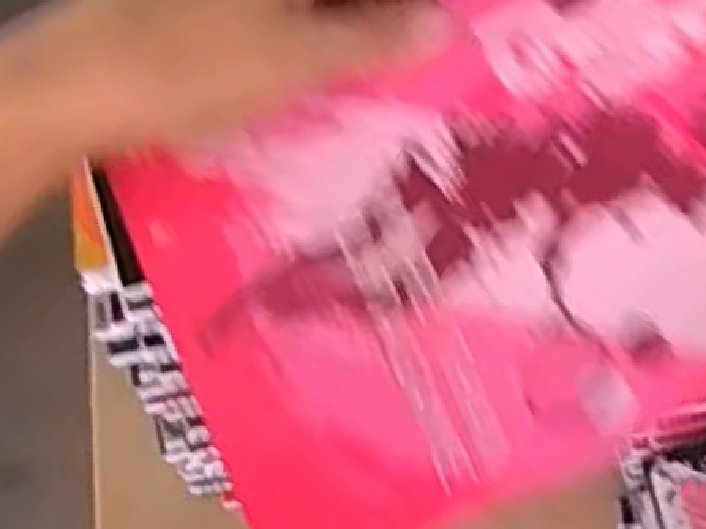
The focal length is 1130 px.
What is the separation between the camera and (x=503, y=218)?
1.054 ft

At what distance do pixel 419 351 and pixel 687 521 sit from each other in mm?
329

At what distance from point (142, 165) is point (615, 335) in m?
0.143

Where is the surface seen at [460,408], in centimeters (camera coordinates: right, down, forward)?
(3.0, 4.0, 31.1)

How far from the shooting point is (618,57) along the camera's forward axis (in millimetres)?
323

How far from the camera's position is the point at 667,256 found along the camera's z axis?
0.312m

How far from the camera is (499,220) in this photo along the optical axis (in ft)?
1.053

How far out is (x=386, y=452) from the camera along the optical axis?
1.022 feet

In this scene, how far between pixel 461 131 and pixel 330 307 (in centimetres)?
6.2

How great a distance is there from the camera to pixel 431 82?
0.325 meters

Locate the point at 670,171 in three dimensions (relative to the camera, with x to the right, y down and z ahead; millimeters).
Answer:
(92, -27, 323)

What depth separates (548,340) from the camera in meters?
0.313

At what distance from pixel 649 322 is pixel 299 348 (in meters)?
0.098

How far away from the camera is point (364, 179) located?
324 millimetres

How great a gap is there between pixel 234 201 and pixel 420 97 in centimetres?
6.1

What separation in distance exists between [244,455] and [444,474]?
0.184 ft

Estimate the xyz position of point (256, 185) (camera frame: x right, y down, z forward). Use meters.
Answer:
(-0.027, -0.022, 0.322)

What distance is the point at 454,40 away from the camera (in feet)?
1.068
